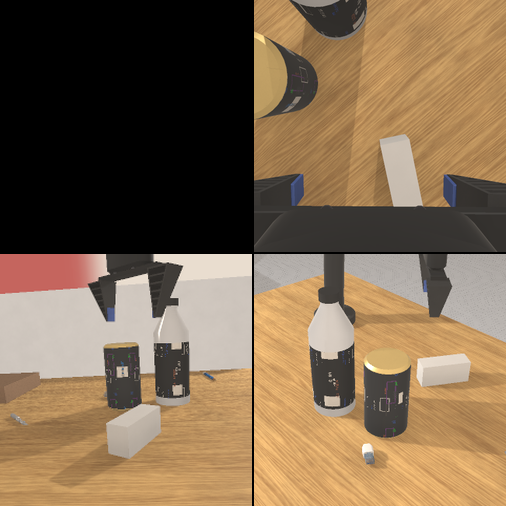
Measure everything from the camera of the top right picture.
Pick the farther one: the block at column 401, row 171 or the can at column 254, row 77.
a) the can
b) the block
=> b)
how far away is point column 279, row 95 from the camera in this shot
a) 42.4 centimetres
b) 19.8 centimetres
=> b)
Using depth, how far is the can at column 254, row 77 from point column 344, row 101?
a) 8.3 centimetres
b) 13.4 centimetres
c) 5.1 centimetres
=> b)
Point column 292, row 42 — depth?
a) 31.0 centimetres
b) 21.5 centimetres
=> a)
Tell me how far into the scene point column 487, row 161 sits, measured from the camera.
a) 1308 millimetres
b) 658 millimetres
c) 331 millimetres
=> c)
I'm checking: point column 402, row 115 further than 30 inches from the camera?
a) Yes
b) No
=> b)
